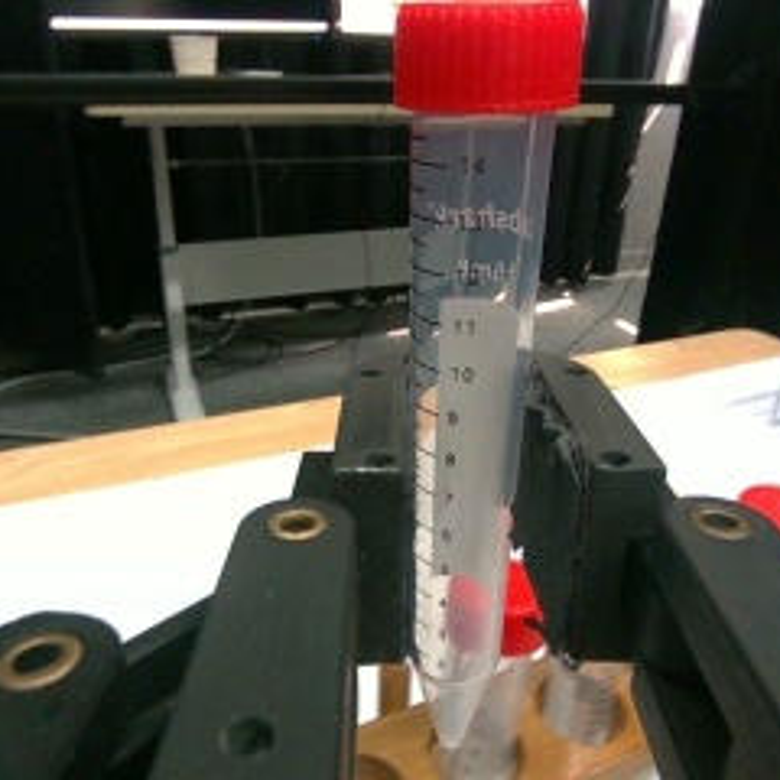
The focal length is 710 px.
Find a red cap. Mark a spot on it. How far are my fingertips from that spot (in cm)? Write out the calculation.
Where the fingertips would meet: at (460, 438), depth ~ 11.4 cm
Red cap: at (489, 53), depth ~ 6.8 cm
Forward = object depth - fingertip depth = 6.8 - 11.4 = -4.6 cm
Right of the fingertips ~ -0.1 cm
Down from the fingertips ~ -4.0 cm
Distance = sqrt(forward**2 + right**2 + down**2) = sqrt((-4.6)**2 + (-0.1)**2 + (-4.0)**2) = 6.1 cm
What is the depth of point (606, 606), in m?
0.078
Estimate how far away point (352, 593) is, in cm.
6.3
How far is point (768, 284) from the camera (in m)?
1.330
